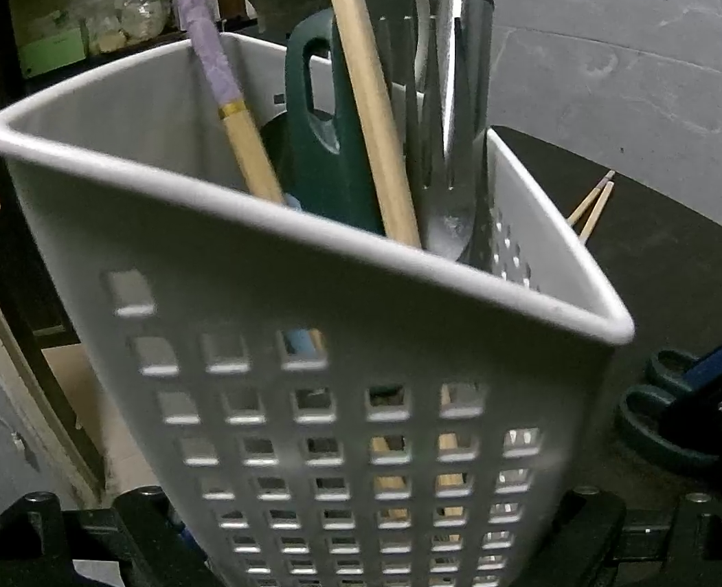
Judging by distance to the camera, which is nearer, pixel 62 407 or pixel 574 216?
pixel 574 216

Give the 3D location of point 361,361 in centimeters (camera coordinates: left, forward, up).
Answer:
(0.0, 6.7, -0.9)

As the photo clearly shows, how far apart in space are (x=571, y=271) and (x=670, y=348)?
236mm

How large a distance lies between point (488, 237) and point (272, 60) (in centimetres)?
8.0

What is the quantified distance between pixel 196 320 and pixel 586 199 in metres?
0.442

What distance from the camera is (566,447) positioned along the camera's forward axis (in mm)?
73

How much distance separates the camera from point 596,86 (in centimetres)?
50.0

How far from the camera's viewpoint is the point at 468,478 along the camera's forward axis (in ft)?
0.265

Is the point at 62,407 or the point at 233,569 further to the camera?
the point at 62,407

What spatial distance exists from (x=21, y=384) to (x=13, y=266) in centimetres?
80.6

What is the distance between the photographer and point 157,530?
0.076 meters

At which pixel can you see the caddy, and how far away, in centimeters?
[363, 392], 7.0 centimeters

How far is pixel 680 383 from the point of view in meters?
0.212

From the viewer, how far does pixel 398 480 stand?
3.32 inches

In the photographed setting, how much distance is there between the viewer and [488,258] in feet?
0.450

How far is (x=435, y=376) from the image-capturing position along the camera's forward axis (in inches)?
2.66

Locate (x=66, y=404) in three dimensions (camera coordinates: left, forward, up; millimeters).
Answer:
(661, 1000, -233)

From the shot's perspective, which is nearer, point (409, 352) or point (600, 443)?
point (409, 352)
